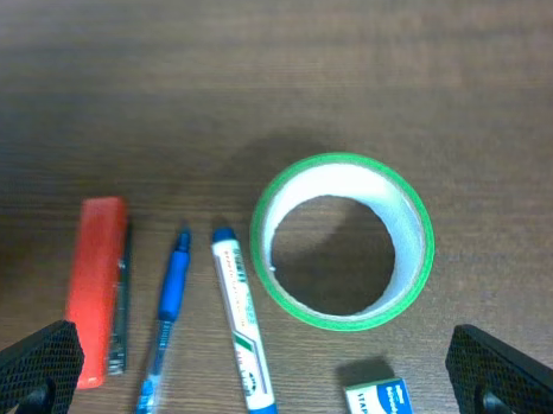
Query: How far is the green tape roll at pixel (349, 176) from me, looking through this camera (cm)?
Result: 21.0 cm
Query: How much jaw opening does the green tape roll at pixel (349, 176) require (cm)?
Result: 8.9 cm
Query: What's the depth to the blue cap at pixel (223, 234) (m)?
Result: 0.234 m
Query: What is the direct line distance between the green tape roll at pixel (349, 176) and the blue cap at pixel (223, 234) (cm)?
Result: 8.2 cm
